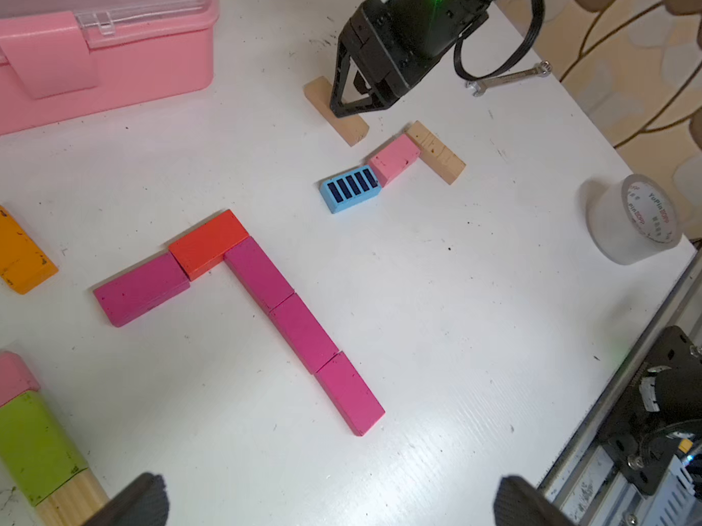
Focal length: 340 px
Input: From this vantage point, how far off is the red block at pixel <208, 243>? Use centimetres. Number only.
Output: 27.9
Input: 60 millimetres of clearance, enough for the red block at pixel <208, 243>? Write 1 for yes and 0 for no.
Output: 1
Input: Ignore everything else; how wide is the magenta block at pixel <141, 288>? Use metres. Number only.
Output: 0.032
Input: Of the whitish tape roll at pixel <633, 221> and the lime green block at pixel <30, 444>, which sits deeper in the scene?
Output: whitish tape roll
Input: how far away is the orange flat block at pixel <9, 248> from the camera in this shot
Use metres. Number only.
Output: 0.239
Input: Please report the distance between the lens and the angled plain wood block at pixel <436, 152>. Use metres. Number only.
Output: 0.377
